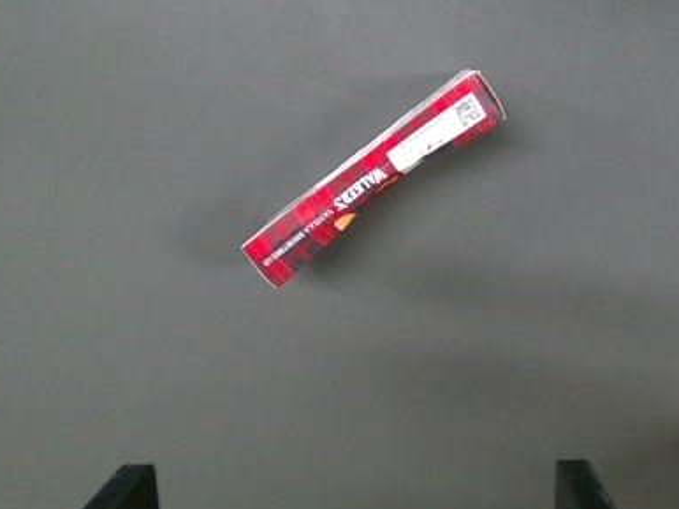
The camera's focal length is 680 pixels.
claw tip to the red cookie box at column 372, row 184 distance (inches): 13.0
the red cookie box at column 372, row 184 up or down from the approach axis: up
